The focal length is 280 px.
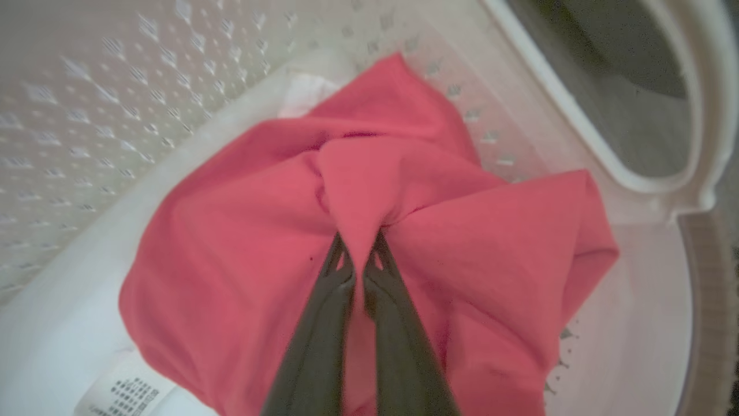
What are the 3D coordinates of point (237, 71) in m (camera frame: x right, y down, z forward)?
(-0.058, -0.057, 0.126)

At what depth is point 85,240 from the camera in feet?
0.41

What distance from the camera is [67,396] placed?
12.2 cm

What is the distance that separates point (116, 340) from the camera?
12.7 centimetres

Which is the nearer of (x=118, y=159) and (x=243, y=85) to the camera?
(x=118, y=159)

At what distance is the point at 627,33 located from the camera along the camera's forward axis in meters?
0.20

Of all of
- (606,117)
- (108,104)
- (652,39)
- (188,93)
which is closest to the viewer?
(108,104)

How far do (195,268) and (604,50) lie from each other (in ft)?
1.10

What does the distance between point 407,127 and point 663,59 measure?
0.762 feet

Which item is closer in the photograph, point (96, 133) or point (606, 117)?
point (96, 133)

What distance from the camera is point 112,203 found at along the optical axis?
12.5cm

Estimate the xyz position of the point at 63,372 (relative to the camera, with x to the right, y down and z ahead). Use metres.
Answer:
(-0.143, 0.083, 0.122)

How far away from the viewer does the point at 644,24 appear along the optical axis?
0.19 meters

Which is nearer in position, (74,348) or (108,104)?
(108,104)

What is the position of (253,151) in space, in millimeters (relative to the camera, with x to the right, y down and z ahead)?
(-49, -20, 121)

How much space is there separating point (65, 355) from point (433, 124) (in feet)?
0.66

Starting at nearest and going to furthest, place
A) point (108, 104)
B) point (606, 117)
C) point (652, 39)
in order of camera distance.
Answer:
1. point (108, 104)
2. point (652, 39)
3. point (606, 117)

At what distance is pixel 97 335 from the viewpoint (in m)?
0.13

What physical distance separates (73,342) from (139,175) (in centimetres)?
8.6

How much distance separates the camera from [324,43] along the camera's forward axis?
0.421 ft

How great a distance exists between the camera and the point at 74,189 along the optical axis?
4.09 inches

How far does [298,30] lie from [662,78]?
0.28 meters

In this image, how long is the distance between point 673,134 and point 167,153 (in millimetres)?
548
